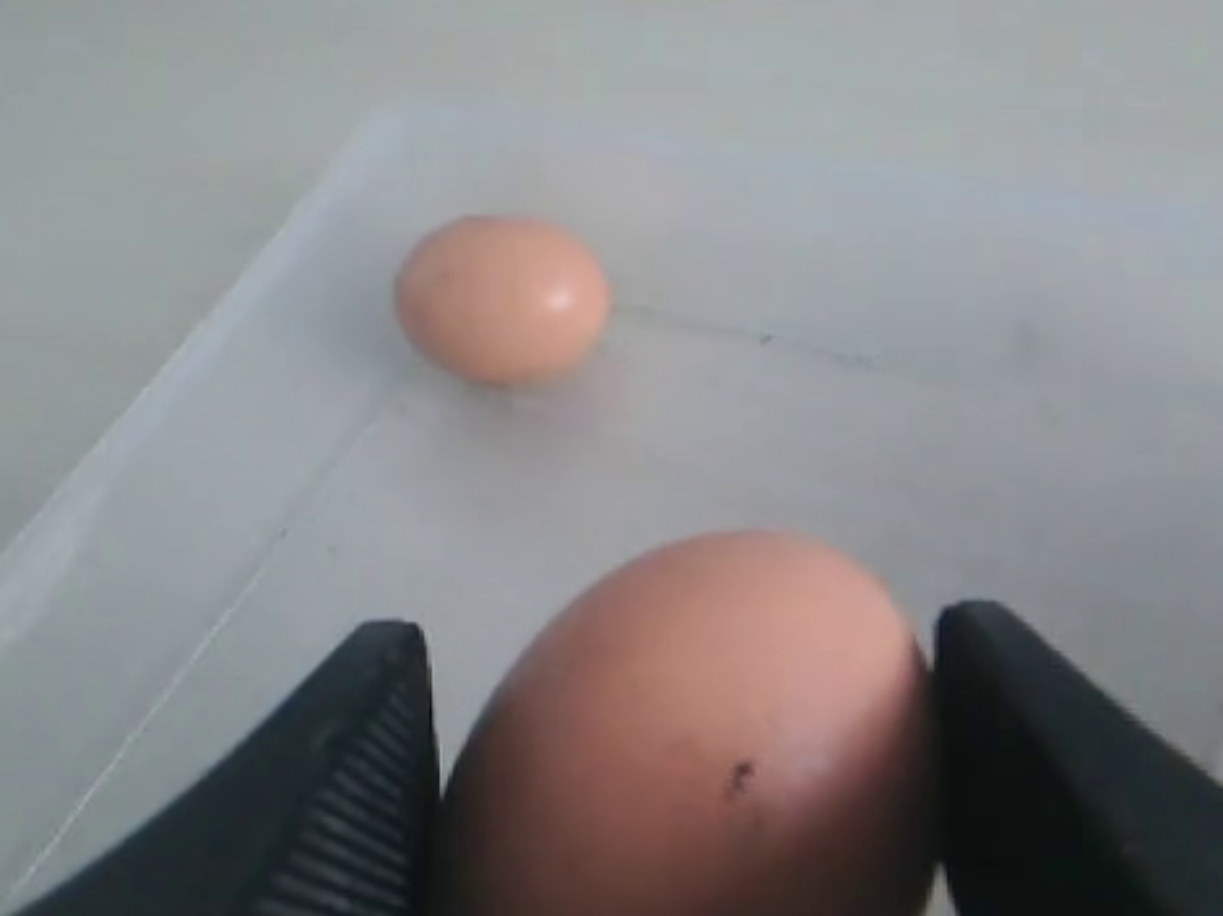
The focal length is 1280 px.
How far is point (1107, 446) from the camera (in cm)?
29.1
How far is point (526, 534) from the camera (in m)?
0.317
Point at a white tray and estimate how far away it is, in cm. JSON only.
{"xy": [1109, 415], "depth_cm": 29.6}
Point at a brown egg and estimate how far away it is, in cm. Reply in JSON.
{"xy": [693, 818], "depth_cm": 9.5}
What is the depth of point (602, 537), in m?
0.311
